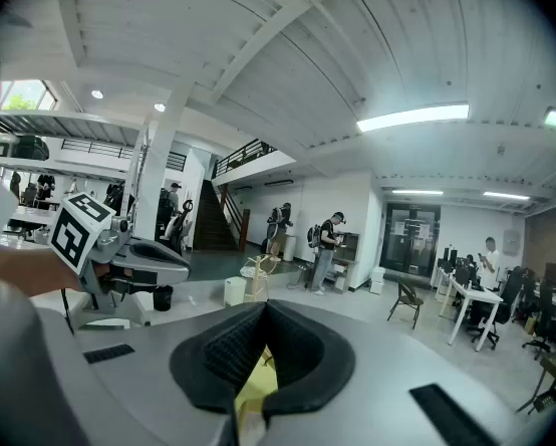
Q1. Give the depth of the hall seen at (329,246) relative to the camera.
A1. The camera is 2.817 m from the hall seen at (329,246).

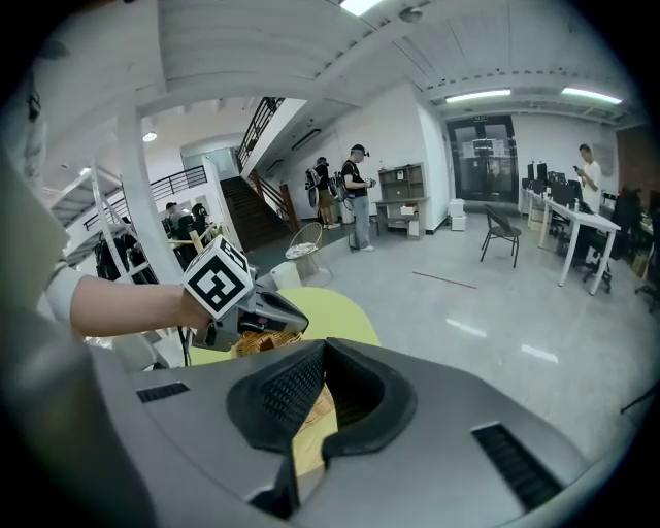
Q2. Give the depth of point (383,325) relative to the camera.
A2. The camera is 1.199 m from point (383,325).

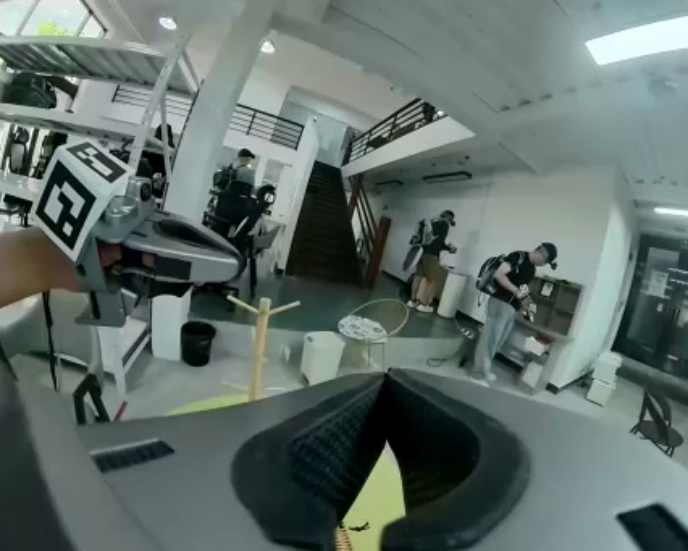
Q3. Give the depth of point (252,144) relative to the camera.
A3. The camera is 6.251 m from point (252,144).

